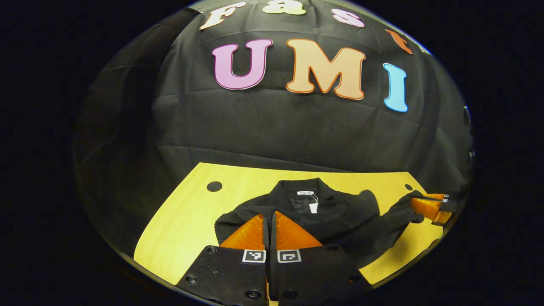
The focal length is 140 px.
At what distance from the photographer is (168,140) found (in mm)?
600

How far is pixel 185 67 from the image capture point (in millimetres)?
469

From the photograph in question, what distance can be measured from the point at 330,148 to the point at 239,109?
0.46 m

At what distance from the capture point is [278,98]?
50.7cm

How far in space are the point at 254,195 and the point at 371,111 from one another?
24.20 inches

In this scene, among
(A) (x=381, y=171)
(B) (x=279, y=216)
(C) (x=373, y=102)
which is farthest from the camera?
(A) (x=381, y=171)

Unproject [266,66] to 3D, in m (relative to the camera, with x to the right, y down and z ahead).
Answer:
(-0.020, -0.415, 0.444)

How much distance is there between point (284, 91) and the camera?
1.608ft

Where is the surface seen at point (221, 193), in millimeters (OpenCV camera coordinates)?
(-143, 127, 353)

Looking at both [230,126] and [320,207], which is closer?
[320,207]

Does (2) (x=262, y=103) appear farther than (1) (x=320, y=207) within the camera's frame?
Yes

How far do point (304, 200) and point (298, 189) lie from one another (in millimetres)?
48

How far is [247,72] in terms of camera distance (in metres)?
0.47

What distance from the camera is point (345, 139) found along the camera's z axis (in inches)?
21.02

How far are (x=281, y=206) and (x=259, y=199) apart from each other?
66mm

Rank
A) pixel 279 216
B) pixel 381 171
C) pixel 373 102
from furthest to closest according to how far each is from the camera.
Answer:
pixel 381 171
pixel 373 102
pixel 279 216

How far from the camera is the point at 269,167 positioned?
2.124ft

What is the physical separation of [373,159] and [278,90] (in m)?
0.59

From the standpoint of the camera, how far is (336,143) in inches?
21.61

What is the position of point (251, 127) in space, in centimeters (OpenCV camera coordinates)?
(-8.7, -13.4, 57.9)

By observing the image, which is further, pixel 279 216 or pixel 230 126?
pixel 230 126

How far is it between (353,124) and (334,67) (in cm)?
29.3

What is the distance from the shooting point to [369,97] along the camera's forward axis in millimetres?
425
